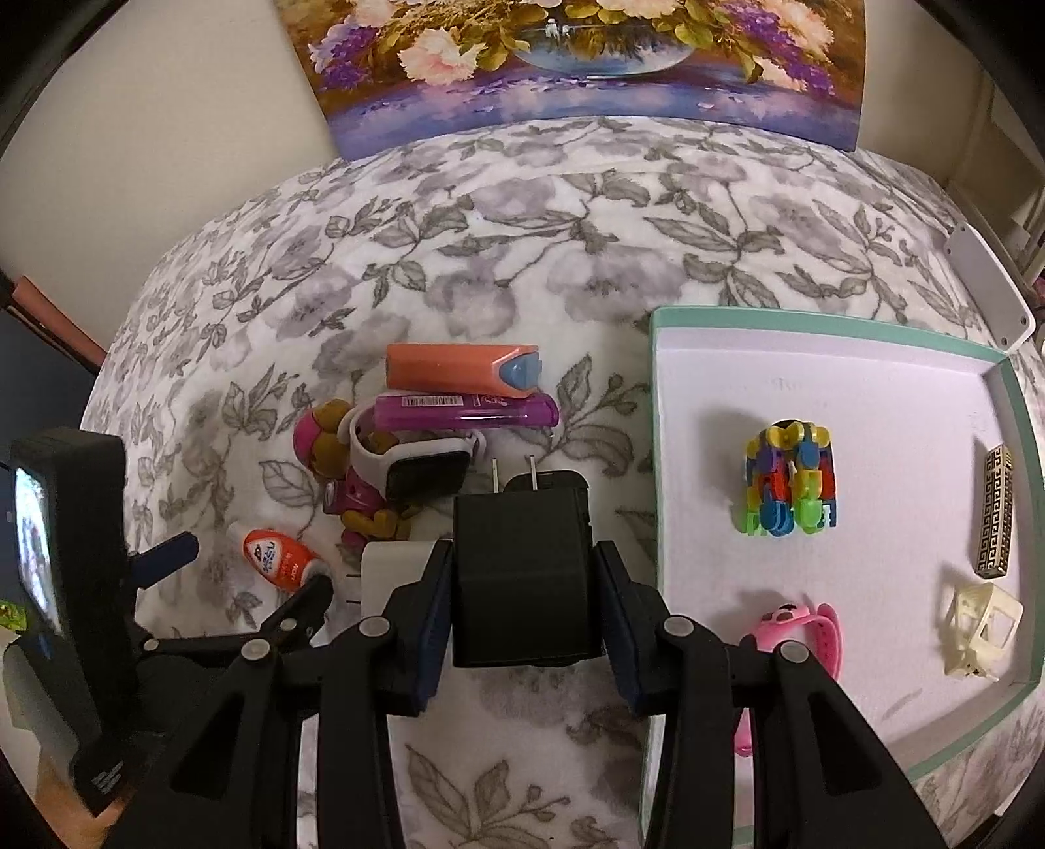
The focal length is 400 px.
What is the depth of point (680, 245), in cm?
20.7
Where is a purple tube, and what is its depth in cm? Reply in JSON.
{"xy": [464, 411], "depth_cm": 16.6}
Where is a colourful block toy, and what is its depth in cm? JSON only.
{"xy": [791, 490], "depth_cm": 12.2}
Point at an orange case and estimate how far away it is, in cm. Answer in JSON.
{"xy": [456, 368], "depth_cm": 16.7}
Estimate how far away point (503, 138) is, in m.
0.29
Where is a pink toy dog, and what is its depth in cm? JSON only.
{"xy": [321, 437], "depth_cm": 16.9}
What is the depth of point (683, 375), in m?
0.18
